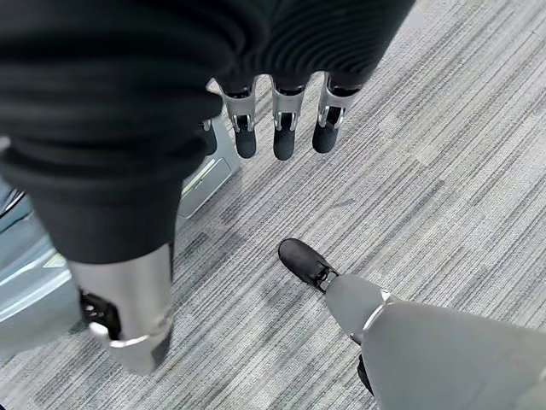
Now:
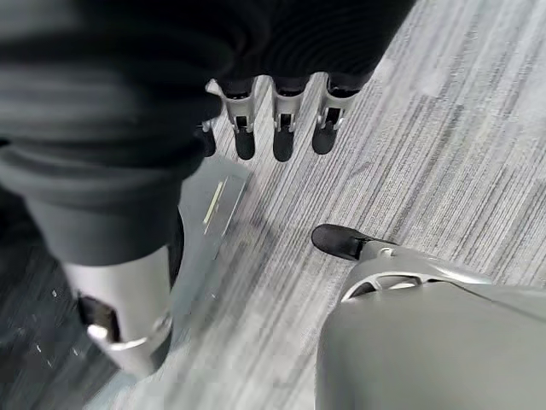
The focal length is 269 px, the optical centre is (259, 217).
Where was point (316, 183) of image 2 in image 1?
[300, 201]
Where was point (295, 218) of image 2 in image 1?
[268, 227]
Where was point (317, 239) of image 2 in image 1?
[284, 251]
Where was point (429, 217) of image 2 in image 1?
[389, 267]
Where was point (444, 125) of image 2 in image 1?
[425, 192]
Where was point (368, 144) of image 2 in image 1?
[358, 183]
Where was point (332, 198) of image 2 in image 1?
[309, 220]
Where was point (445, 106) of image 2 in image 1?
[430, 176]
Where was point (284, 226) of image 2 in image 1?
[254, 232]
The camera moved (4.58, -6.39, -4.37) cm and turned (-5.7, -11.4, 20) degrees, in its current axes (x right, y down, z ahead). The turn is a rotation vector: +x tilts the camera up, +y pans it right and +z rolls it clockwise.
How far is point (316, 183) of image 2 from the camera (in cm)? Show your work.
Match in image 1: (300, 201)
Lens distortion: small
Without the rotation = (300, 201) rotated by (5.7, 11.4, -20) degrees = (344, 149)
Disparity in y = 149 - 183 = -34 px
Pixels from centre = 149 - 217 = -68 px
Depth = (focal length · move down - pixels from centre · move ahead) / disparity = (269 · (-6.39) - (-68) · (-4.37)) / (-34) = (-1718.91 - 297.16) / (-34) = -2016.07 / (-34) = 59.3 cm
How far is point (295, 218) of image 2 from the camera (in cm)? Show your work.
Match in image 1: (268, 227)
Lens distortion: small
Without the rotation = (268, 227) rotated by (5.7, 11.4, -20) degrees = (320, 187)
Disparity in y = 187 - 218 = -31 px
Pixels from centre = 187 - 217 = -30 px
Depth = (focal length · move down - pixels from centre · move ahead) / disparity = (269 · (-6.39) - (-30) · (-4.37)) / (-31) = (-1718.91 - 131.1) / (-31) = -1850.01 / (-31) = 59.7 cm
